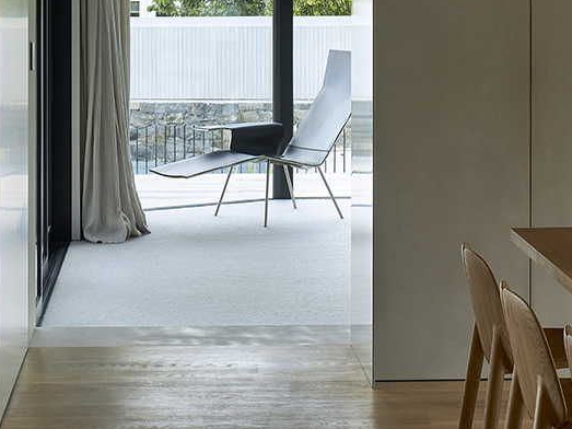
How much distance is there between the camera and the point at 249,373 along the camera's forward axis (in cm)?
427

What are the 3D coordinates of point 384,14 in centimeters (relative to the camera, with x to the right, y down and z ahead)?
(34, -68, 411)

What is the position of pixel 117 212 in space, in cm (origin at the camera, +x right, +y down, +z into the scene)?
(-103, -1, 718)

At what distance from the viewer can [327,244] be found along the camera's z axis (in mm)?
7086

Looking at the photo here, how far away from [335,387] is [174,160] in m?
4.88

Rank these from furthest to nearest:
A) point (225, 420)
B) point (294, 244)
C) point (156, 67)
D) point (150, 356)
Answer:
point (156, 67), point (294, 244), point (150, 356), point (225, 420)

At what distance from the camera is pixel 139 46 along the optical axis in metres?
8.72

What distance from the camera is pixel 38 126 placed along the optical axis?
5.21m

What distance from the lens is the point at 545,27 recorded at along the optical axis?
4.16 metres

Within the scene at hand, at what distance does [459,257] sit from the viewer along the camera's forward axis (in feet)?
13.7

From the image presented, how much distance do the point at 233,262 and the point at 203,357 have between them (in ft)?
6.76

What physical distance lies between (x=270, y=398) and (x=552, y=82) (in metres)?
1.46

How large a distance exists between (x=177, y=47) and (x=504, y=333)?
6.29m

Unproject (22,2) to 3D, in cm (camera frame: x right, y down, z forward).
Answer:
(-90, -72, 401)

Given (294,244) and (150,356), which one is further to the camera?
(294,244)

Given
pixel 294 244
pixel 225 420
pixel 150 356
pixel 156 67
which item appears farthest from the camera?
pixel 156 67

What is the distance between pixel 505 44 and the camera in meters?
4.16

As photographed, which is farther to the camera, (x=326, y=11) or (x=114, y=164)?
(x=326, y=11)

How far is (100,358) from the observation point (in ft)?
14.6

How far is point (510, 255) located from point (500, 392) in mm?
1426

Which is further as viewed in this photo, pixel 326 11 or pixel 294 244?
pixel 326 11

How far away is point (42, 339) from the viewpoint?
186 inches

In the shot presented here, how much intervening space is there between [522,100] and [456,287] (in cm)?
69
